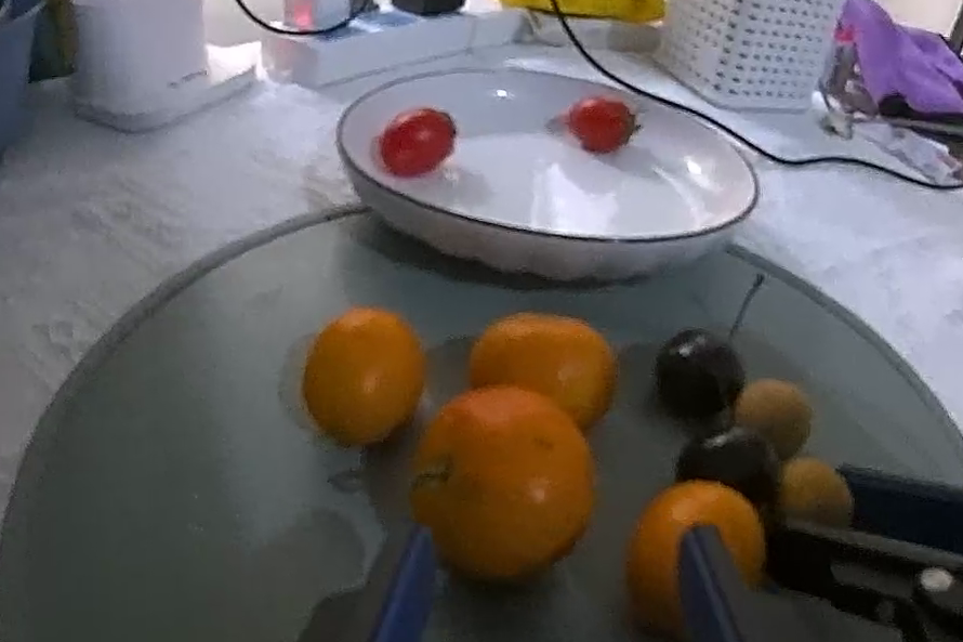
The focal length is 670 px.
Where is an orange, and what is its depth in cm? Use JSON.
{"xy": [502, 489], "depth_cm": 13.3}
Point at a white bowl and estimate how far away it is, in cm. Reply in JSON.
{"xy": [514, 201], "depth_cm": 26.9}
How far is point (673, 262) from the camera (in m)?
0.228
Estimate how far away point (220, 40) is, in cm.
38.0
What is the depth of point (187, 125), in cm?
29.6
